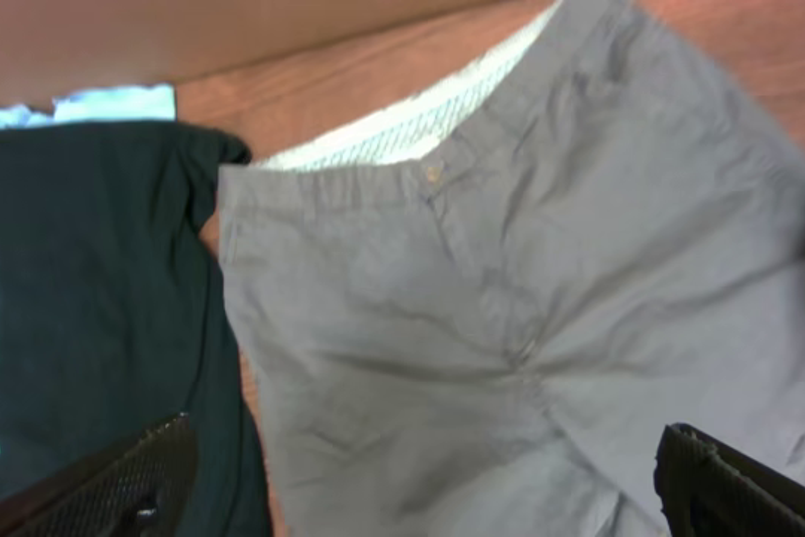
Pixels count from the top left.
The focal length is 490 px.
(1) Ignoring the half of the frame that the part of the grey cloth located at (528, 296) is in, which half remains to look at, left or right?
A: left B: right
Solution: A
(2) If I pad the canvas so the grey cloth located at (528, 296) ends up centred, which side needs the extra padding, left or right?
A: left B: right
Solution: B
